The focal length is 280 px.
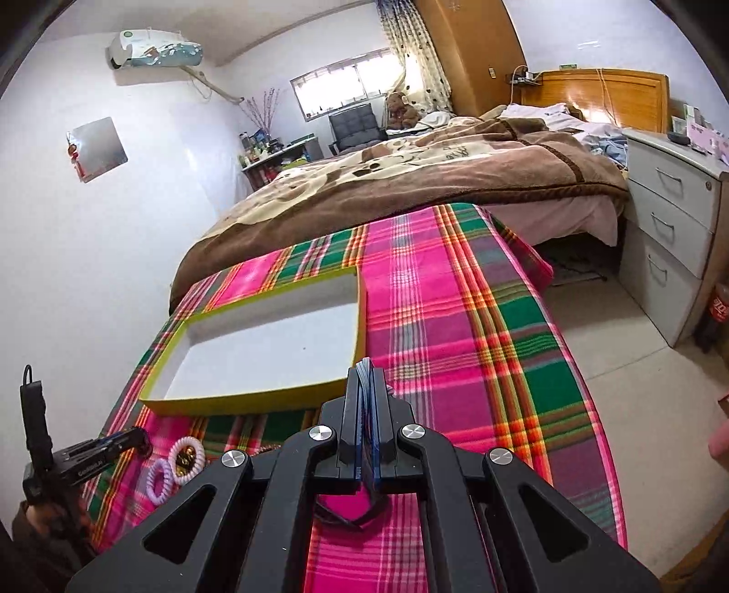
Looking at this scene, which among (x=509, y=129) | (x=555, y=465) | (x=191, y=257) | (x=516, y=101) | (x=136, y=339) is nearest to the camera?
(x=555, y=465)

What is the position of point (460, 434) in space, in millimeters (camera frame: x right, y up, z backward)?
(64, -84, -162)

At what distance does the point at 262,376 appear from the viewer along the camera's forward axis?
0.26 meters

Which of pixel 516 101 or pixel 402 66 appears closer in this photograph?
pixel 516 101

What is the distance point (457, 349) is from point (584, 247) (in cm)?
112.9

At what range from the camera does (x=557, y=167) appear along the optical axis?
606mm

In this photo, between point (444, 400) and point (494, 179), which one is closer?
point (444, 400)

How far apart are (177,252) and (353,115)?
2083 mm

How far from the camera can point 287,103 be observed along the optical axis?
236.6 centimetres

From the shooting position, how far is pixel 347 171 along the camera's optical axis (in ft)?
3.69

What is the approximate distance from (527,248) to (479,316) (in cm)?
31.4

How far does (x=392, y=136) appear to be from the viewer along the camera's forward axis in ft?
7.34

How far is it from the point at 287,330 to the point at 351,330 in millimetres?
81

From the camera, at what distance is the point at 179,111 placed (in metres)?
1.55

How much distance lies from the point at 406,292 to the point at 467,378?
0.13 metres

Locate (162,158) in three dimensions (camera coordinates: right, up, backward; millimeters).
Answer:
(-1462, 1075, -1452)

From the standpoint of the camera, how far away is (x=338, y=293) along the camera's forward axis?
0.32 m

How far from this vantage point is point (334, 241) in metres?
0.46

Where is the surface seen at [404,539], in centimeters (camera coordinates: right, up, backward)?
(2.4, -13.4, -11.8)

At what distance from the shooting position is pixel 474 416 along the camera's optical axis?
0.17 metres

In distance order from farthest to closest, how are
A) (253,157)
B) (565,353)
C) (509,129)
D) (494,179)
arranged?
(253,157) → (509,129) → (494,179) → (565,353)

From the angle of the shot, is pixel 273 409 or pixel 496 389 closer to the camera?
pixel 496 389

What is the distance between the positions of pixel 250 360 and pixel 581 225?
899 millimetres
